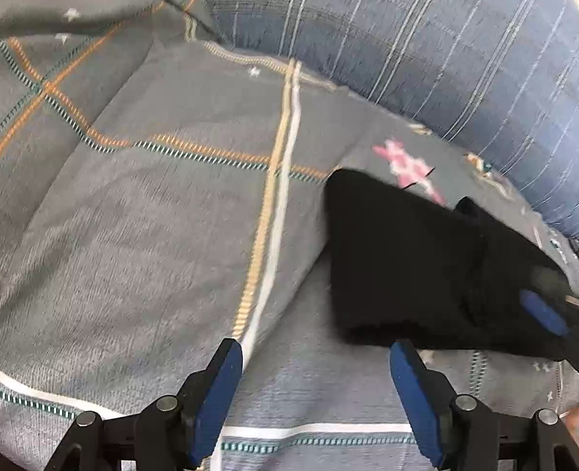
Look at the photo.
(1) Need depth of the spot at pixel x=400, y=73 from the camera.
Solution: 38.4 cm.
(2) Need depth of the spot at pixel x=275, y=198 from the camera.
Solution: 22.4 cm.
(3) Need depth of the spot at pixel x=159, y=195 from the camera.
Solution: 19.3 cm.
(4) Need depth of the spot at pixel x=157, y=154 from the camera.
Solution: 21.0 cm.
(5) Need depth of the spot at pixel x=401, y=365 from the camera.
Solution: 9.1 cm.
(6) Need depth of the spot at pixel x=285, y=169 from the camera.
Solution: 24.4 cm.
(7) What distance is there between the spot at pixel x=275, y=198 and the spot at pixel x=453, y=66?
Solution: 38.2 cm.
(8) What's the range from the camera to the spot at pixel x=453, y=66?
Solution: 36.2 cm.
